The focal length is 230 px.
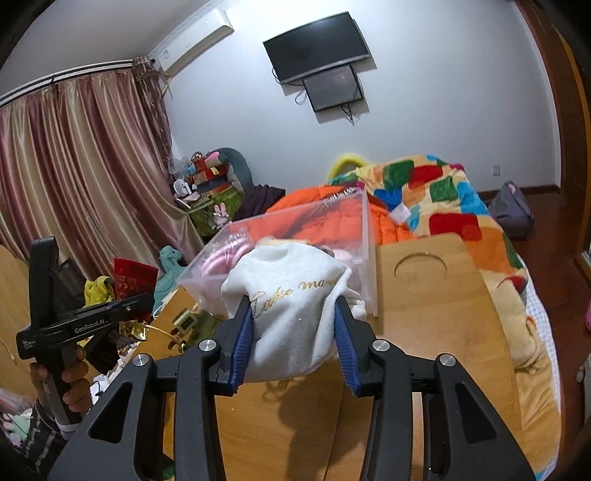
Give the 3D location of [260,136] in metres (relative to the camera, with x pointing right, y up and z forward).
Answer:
(-0.267, 0.949, 1.825)

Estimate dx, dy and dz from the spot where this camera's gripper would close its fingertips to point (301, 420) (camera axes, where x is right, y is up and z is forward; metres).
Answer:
(0.007, -0.112, 0.023)

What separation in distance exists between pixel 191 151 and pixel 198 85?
28.26 inches

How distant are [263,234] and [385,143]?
1.580 m

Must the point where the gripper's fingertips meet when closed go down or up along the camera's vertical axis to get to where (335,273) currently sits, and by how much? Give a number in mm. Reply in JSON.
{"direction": "up", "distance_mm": 21}

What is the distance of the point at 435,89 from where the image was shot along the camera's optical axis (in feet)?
3.737

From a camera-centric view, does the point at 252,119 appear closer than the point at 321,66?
No

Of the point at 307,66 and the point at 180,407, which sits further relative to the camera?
the point at 307,66

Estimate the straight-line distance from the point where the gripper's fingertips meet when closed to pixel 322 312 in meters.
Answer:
0.022

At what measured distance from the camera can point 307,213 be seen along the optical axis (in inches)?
14.02

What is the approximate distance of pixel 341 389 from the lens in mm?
167

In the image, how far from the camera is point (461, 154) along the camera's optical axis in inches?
52.73

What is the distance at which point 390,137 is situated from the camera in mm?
1499

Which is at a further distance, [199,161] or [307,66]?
[199,161]

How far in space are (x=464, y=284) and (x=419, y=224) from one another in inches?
17.58

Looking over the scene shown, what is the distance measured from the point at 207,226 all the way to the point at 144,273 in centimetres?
184.1

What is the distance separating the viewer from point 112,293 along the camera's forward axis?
113.5 cm

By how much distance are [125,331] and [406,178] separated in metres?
0.966

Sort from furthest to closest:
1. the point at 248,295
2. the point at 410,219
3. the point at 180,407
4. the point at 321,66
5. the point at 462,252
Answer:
the point at 321,66 → the point at 410,219 → the point at 462,252 → the point at 248,295 → the point at 180,407

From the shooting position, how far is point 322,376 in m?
0.186

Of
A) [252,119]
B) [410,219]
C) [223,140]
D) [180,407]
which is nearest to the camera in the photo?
[180,407]

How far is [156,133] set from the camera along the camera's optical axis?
1.795m

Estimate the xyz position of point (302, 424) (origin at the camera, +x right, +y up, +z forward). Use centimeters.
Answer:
(0.9, -15.0, 14.9)

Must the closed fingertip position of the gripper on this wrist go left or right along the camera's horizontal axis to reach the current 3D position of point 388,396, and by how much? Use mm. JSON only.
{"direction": "right", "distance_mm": 26}

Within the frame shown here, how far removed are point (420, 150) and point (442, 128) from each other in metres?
0.273

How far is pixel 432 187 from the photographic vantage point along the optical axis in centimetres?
64.8

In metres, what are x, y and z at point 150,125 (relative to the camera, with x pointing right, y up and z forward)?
(-1.413, 1.200, 1.742)
